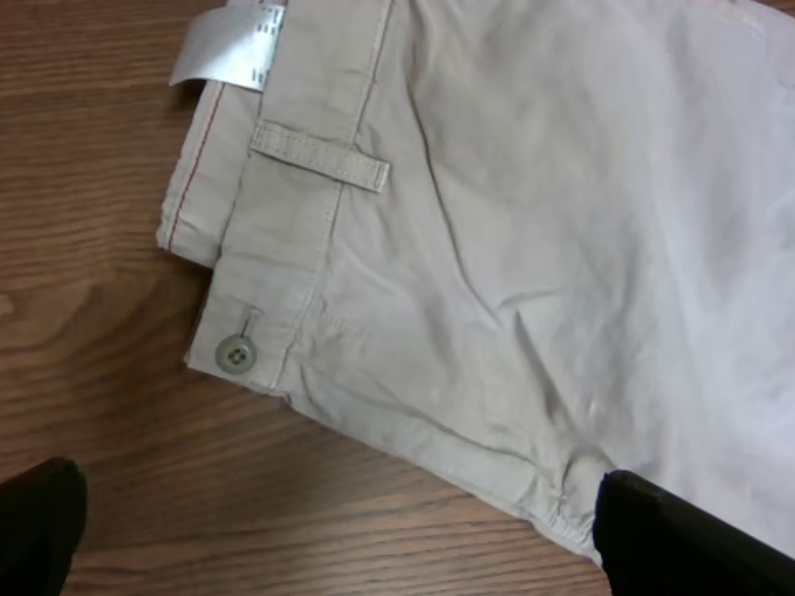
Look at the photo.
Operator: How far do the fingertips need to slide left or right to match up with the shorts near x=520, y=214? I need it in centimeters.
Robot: Right 8.5 cm.
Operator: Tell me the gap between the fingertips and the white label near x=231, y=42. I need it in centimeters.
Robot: 21.2 cm.
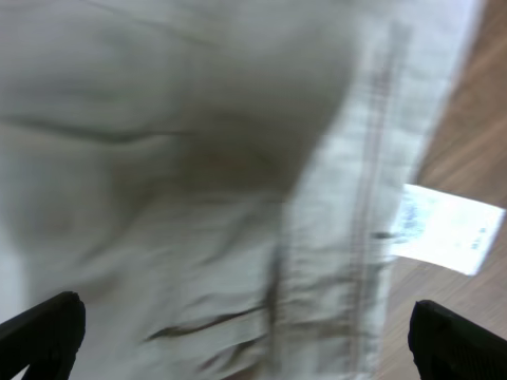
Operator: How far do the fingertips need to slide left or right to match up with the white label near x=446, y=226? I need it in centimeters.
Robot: Right 11.5 cm.
